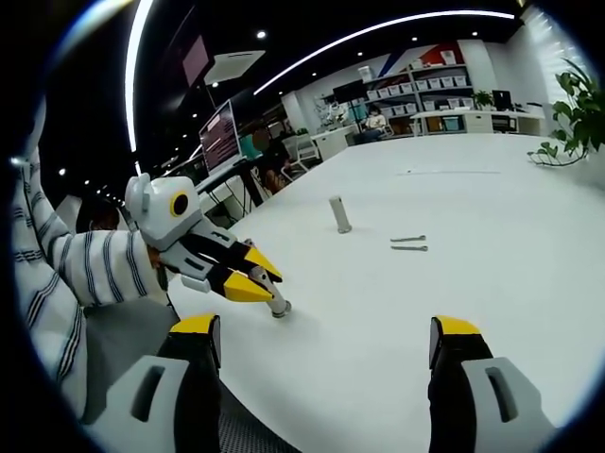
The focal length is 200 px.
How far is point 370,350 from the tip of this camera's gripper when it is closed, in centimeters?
7.4

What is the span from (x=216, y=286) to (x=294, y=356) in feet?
0.346

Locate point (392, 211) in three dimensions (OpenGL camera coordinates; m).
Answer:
(0.141, 0.035, -0.348)

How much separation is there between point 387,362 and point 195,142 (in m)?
6.178

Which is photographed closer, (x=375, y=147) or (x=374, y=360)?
(x=374, y=360)

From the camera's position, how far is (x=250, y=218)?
0.612m

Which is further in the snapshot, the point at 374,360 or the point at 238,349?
the point at 238,349

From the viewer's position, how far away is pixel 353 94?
10.176 ft

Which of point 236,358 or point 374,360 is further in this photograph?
point 236,358

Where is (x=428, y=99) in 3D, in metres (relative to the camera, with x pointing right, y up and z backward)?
(2.678, 3.122, -3.434)

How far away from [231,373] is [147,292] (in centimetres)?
15.2

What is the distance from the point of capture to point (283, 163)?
240.1 centimetres

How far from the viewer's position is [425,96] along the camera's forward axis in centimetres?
343.9

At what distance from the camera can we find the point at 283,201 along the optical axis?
633mm

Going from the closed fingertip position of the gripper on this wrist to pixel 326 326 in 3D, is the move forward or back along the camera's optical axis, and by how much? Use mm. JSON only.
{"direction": "forward", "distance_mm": 74}

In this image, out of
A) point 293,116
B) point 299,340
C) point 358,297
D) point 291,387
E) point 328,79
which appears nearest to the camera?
point 291,387

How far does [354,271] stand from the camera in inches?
10.14

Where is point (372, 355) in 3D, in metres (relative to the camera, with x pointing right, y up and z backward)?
(0.052, -0.113, -0.152)

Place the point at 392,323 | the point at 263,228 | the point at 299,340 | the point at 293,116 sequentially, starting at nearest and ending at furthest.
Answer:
the point at 392,323 → the point at 299,340 → the point at 263,228 → the point at 293,116

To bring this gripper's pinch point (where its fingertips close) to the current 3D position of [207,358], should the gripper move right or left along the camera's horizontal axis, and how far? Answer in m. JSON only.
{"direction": "left", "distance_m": 0.037}

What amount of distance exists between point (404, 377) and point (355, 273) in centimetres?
15.0

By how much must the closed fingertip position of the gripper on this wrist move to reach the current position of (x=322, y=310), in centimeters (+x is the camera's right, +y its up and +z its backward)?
(0.4, -3.1, -9.5)

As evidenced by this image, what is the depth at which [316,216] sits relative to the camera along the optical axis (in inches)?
17.51

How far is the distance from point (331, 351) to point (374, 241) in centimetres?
17.8

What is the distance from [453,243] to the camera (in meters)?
0.223

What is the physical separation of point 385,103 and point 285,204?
5.179 meters

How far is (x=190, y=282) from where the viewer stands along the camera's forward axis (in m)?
0.168
